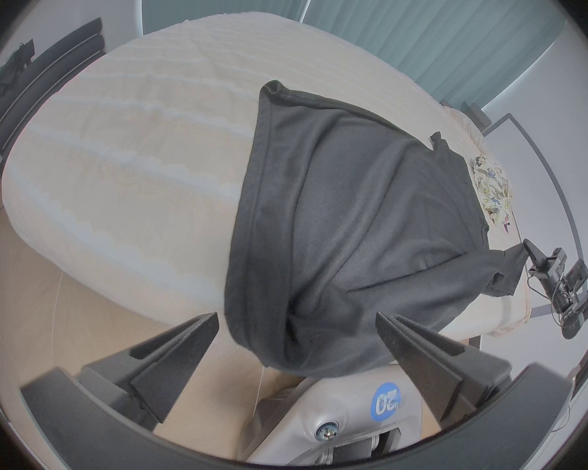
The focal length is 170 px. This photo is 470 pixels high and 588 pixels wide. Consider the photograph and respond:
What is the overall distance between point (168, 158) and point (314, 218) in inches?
5.59

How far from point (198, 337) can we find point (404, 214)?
0.23 meters

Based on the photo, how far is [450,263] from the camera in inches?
7.13

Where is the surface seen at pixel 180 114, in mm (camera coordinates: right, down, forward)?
(-126, -133, 144)

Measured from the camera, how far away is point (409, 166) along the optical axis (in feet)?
0.76

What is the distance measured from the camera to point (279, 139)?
0.550ft

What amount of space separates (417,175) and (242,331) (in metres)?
0.31

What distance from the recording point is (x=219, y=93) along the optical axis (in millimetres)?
170

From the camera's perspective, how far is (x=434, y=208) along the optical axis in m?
0.22

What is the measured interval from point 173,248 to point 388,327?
14.4cm

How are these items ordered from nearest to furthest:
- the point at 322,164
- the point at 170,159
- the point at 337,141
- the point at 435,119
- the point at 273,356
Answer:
the point at 273,356, the point at 170,159, the point at 322,164, the point at 337,141, the point at 435,119

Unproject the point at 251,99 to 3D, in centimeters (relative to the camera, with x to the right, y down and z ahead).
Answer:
(-5.5, -17.4, 18.2)

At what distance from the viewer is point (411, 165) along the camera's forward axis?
237mm

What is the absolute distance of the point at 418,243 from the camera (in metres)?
0.18

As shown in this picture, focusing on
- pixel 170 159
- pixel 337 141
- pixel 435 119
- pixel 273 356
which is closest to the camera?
pixel 273 356

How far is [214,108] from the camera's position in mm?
160

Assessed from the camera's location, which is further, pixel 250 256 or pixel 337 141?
pixel 337 141

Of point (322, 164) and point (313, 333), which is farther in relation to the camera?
point (322, 164)

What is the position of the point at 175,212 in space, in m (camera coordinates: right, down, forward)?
(-0.090, -0.017, 0.115)

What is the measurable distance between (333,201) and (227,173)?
9.9cm

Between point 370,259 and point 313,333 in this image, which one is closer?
point 313,333

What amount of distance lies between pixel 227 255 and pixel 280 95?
200 millimetres

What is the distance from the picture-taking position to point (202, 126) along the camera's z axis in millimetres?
147
